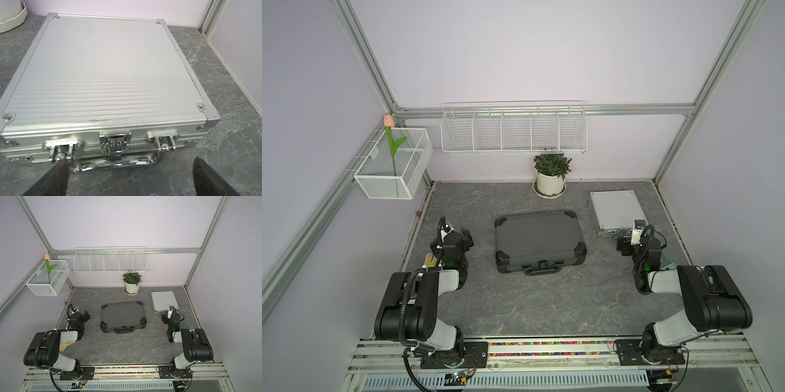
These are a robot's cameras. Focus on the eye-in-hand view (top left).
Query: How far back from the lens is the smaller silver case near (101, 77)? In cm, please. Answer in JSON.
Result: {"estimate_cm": 16.1}
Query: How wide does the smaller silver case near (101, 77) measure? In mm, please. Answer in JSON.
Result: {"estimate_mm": 208}
